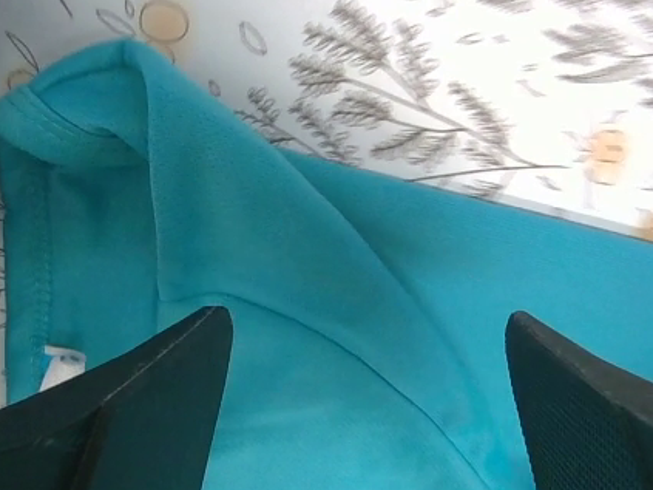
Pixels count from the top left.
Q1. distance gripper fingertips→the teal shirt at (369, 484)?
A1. 87 mm.

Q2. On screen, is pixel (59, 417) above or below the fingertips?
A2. Below.

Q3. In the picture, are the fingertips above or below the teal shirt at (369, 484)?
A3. Above.

